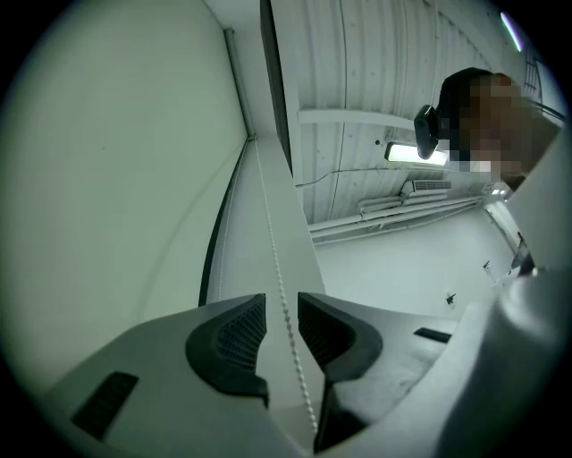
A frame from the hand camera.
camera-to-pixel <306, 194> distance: 2.02 meters.
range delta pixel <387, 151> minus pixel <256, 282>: 0.97 meters.
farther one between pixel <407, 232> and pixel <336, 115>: Pixel <407, 232>.
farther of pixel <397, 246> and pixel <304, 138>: Pixel <397, 246>.
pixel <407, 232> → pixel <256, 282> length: 3.21 meters.
